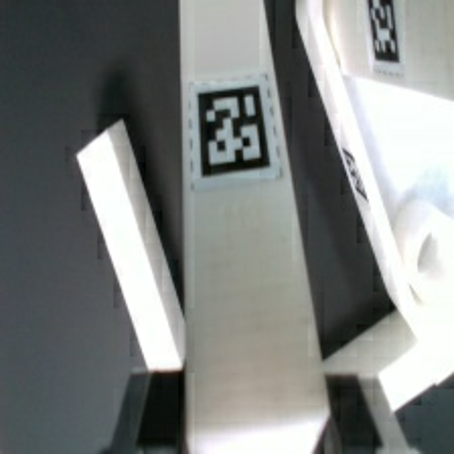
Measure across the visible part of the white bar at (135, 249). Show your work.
Actual span ≈ 3.1 cm
Opposite edges: (113, 257), (159, 242)
Span in pixels = √((159 - 113)² + (257 - 242)²) = 48 px
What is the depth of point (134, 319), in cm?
20.1
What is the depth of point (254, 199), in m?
0.088
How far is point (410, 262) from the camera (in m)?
0.203
